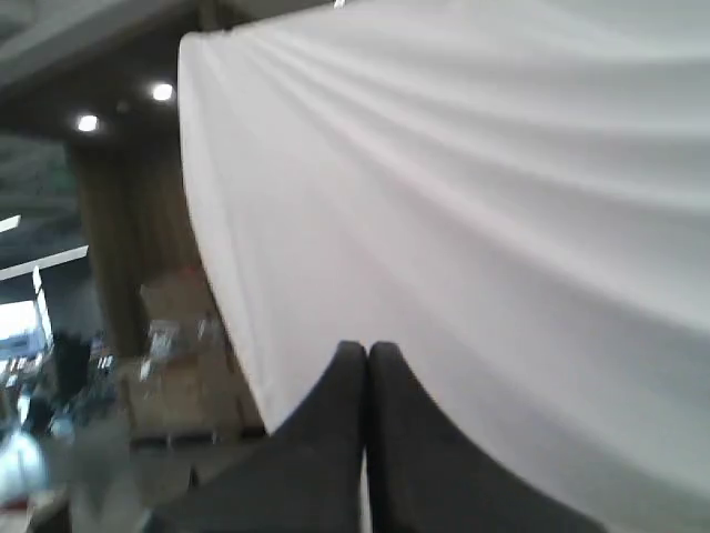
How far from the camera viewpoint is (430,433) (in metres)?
0.08

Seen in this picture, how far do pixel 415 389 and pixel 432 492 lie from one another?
0.101 ft

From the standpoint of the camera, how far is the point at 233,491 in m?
0.06

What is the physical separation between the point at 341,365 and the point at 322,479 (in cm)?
4.0

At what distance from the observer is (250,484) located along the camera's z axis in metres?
0.06

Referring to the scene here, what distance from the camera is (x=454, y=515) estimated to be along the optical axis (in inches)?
2.23

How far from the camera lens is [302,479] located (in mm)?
65

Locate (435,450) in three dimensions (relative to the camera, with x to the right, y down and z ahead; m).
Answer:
(0.011, 0.028, 0.075)

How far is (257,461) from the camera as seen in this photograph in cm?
7.1

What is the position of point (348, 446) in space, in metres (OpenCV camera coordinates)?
(-0.001, 0.028, 0.075)

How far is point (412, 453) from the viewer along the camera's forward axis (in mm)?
73

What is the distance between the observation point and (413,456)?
72mm

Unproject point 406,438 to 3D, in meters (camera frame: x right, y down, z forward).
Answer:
(0.007, 0.027, 0.078)

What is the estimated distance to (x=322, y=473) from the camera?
67mm
